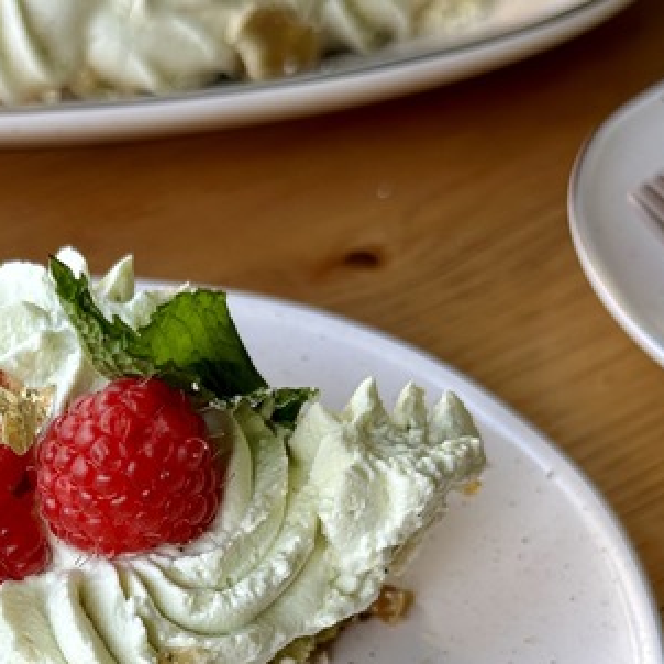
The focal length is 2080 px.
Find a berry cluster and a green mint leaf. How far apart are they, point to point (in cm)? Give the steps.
Berry cluster: at (53, 484), depth ~ 26.0 cm
Green mint leaf: at (176, 348), depth ~ 26.6 cm
Offset in the image plane ~ 2.3 cm
Depth offset = 26.6 - 26.0 = 0.6 cm
Distance = sqrt(offset in the image plane**2 + depth offset**2) = sqrt(2.3**2 + 0.6**2) = 2.4 cm
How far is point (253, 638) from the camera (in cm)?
26.5
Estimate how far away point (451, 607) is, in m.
0.293
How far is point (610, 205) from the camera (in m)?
0.352
